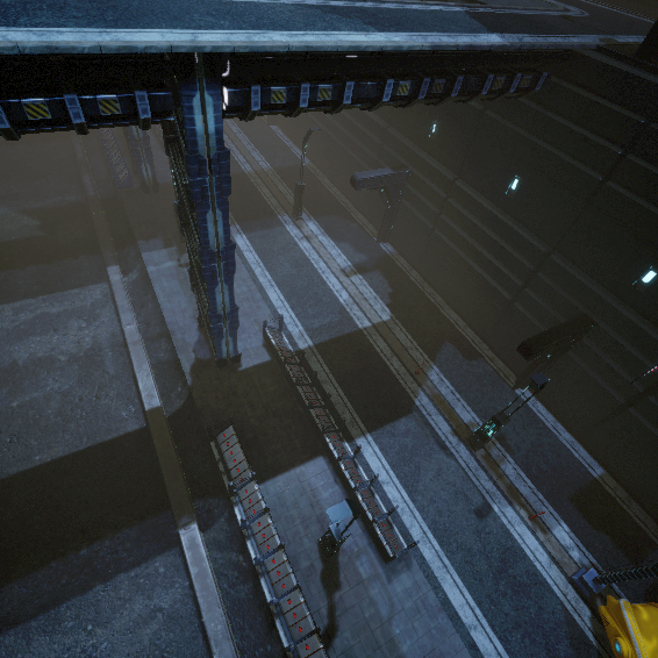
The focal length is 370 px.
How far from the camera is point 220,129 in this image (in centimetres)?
932

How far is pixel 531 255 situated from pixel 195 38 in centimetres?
1468

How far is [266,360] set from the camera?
1732 centimetres

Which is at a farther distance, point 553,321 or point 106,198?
point 106,198

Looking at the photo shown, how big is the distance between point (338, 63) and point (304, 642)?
1581 cm

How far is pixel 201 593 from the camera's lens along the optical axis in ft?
38.1

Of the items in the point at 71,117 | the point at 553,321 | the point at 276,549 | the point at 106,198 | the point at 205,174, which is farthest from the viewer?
the point at 106,198

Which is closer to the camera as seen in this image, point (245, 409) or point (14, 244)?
point (245, 409)

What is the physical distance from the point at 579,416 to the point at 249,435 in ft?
47.4

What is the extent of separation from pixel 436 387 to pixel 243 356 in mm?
9254

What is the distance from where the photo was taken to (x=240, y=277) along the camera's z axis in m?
20.7

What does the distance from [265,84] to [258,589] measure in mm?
14803

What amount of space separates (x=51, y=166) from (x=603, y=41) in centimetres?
3278

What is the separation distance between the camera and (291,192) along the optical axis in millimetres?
27081

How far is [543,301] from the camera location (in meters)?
16.7

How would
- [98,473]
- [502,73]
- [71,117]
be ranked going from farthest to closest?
[98,473], [502,73], [71,117]

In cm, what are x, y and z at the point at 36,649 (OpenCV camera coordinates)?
(-882, 966, 1065)

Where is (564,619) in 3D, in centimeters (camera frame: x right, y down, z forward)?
(780, 966, 1251)

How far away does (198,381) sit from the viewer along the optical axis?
52.7 ft

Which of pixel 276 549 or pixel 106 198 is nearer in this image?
pixel 276 549

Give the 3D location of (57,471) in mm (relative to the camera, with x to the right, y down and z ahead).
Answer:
(-10518, 5529, 13858)

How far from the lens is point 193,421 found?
1541cm

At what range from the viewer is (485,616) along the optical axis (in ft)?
40.0
